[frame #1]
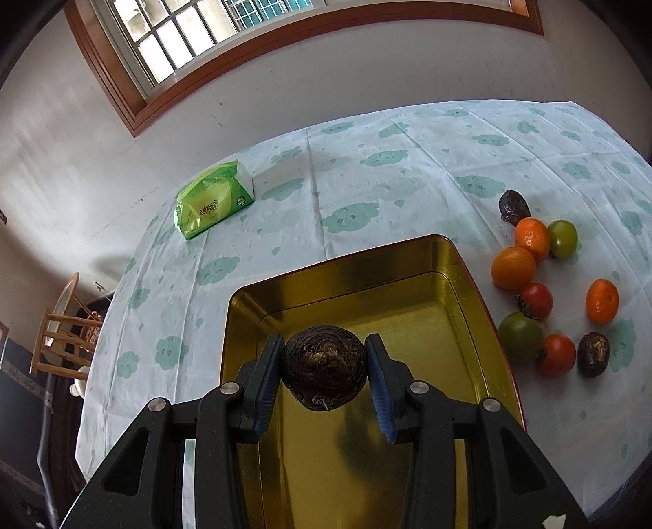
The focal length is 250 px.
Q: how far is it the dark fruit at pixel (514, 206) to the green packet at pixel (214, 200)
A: Somewhere around 384 millimeters.
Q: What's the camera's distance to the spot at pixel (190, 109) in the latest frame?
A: Approximately 597 millimeters.
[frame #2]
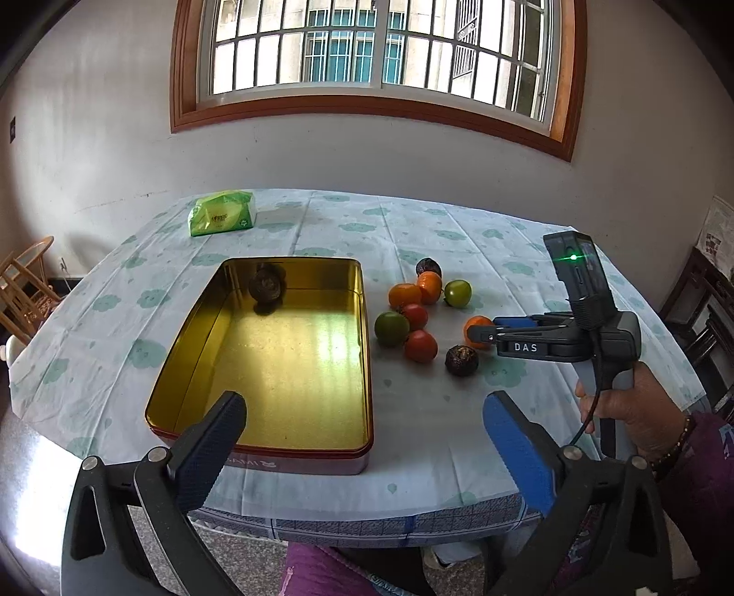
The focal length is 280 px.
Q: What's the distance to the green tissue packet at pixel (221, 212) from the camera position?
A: Around 469 millimeters.
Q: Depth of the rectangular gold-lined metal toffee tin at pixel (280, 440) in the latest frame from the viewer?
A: 208 millimeters from the camera.
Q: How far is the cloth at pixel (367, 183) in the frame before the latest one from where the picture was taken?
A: It's 302 millimeters away.
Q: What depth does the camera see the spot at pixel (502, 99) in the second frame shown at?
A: 818 millimeters.
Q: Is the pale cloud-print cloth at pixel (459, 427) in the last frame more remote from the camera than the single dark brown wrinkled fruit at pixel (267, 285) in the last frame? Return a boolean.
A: false
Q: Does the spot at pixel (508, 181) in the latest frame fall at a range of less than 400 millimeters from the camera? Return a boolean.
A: false
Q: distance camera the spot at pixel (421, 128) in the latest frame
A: 774 millimeters.
